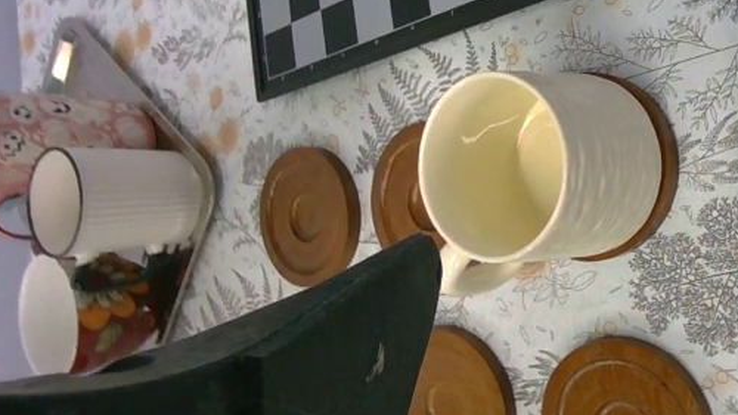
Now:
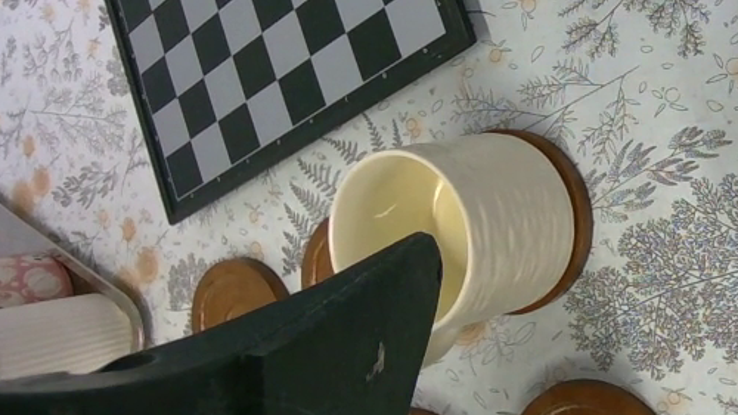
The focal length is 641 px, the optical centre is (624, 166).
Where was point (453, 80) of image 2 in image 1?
[562, 14]
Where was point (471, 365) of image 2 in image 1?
[523, 299]
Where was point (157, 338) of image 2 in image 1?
[225, 207]
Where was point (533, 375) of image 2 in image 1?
[583, 323]
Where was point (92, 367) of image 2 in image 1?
[163, 220]
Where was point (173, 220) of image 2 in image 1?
[260, 98]
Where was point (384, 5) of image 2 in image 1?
out of view
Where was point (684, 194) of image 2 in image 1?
out of view
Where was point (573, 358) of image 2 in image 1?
[627, 315]
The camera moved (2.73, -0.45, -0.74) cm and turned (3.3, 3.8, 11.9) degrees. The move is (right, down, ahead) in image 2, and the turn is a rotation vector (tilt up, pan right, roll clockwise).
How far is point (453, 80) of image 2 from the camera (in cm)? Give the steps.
Same point in image 1: (562, 14)
Lens distortion: small
Corrected for the turn = (562, 14) rotated by (-3.3, -3.8, -11.9) degrees = (494, 71)
Parallax in x = 494 − 453 = 41 px
Pixels from centre = 494 − 624 = -130 px
Depth = (focal length × move right − pixels from centre × move ahead) ÷ parallax = (641 × 2.73 − (-130) × (-0.74)) ÷ 41 = (1749.93 − 96.2) ÷ 41 = 1653.73 ÷ 41 = 40.3 cm
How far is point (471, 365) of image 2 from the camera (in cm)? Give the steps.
Same point in image 1: (523, 299)
Lens distortion: small
Corrected for the turn = (523, 299) rotated by (-3.3, -3.8, -11.9) degrees = (512, 363)
Parallax in x = 512 − 471 = 41 px
Pixels from centre = 512 − 624 = -112 px
Depth = (focal length × move right − pixels from centre × move ahead) ÷ parallax = (641 × 2.73 − (-112) × (-0.74)) ÷ 41 = (1749.93 − 82.88) ÷ 41 = 1667.05 ÷ 41 = 40.7 cm
